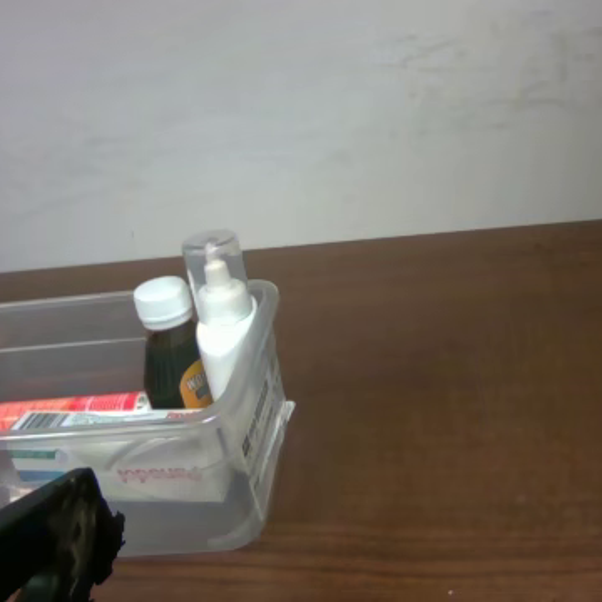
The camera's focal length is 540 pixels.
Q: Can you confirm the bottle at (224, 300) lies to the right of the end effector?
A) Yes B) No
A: B
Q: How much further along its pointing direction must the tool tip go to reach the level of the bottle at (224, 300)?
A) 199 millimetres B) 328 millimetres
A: A
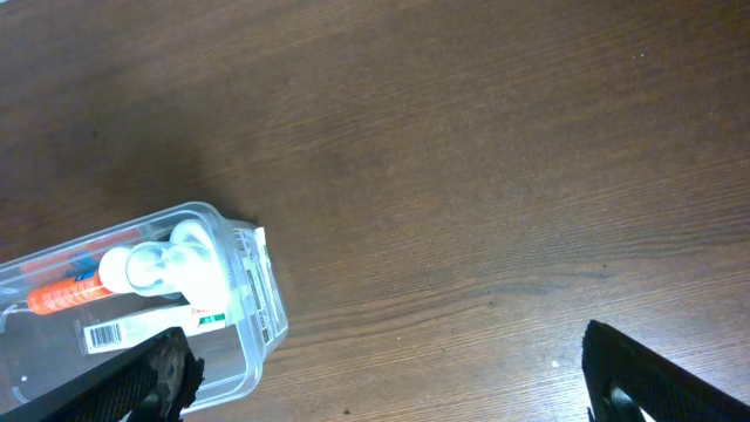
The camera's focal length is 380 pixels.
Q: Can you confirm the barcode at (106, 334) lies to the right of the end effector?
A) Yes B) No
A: B
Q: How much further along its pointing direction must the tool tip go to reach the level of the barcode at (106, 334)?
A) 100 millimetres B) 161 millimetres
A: B
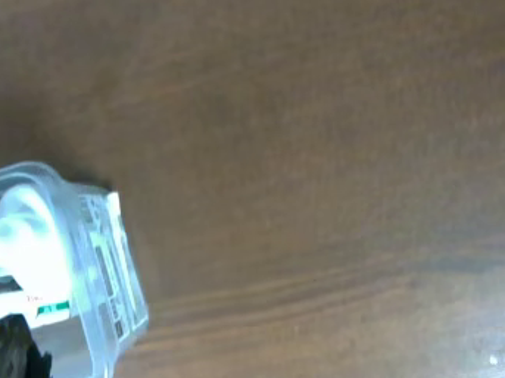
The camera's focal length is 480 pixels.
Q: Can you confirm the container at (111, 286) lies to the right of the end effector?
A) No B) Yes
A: A
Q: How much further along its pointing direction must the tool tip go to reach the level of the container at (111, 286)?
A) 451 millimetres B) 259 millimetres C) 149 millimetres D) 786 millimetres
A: C
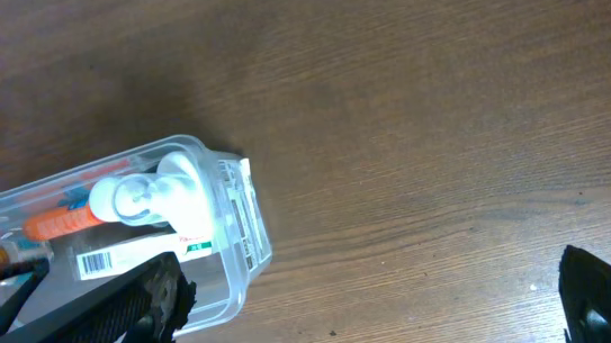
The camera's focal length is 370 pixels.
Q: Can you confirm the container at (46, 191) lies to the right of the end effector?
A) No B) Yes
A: A
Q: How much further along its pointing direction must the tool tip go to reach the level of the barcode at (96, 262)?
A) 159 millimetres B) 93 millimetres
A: A
